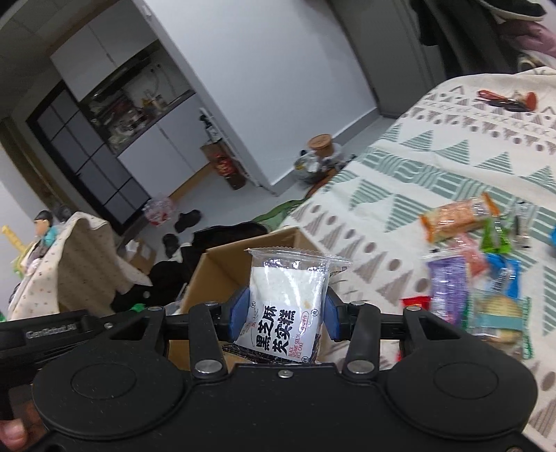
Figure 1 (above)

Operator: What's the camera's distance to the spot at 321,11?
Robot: 1108 mm
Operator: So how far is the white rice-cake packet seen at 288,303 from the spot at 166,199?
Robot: 2252 mm
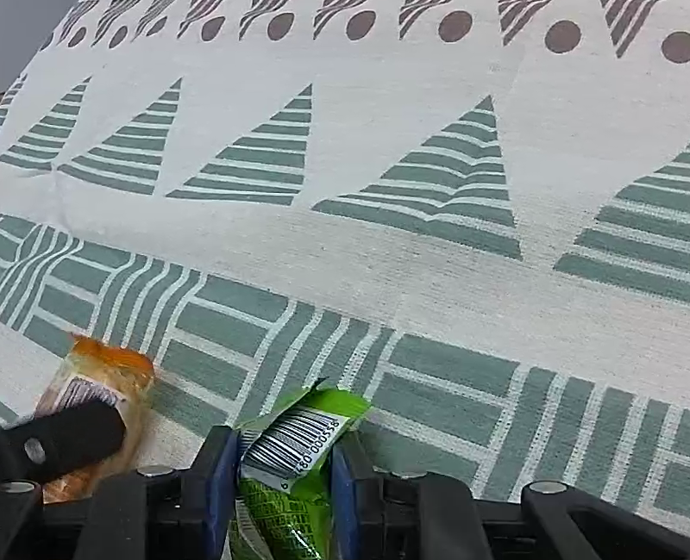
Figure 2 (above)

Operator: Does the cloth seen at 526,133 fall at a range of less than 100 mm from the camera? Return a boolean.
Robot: False
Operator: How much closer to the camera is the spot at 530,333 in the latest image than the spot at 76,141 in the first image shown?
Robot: 1876 mm
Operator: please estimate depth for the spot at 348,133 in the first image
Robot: 1511 mm
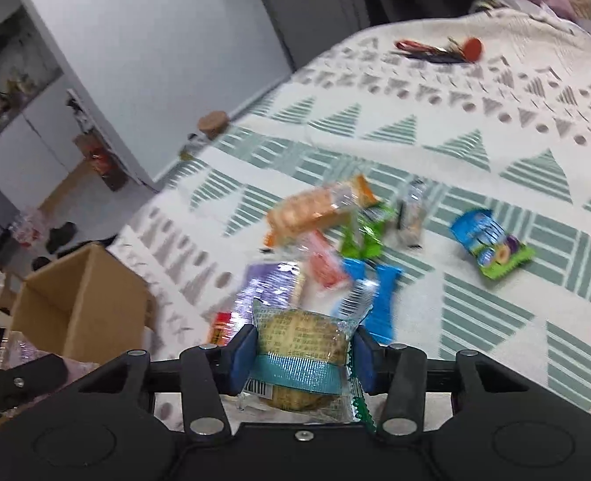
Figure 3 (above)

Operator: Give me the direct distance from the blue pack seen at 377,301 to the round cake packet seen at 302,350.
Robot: 99 mm
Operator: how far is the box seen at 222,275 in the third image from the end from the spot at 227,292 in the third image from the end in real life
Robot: 26 mm
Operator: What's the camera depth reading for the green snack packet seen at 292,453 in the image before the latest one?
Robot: 128 mm
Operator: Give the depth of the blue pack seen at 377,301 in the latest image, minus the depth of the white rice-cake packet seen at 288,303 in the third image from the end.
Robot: 83 mm
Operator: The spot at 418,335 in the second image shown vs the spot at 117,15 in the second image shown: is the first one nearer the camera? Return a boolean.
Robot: True
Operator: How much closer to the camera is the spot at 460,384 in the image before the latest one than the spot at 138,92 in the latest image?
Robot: 945 mm
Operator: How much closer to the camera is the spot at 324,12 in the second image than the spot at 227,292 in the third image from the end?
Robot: 75 mm
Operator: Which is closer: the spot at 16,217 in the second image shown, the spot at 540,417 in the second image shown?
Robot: The spot at 540,417 in the second image shown
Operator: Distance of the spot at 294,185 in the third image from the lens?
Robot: 348 mm
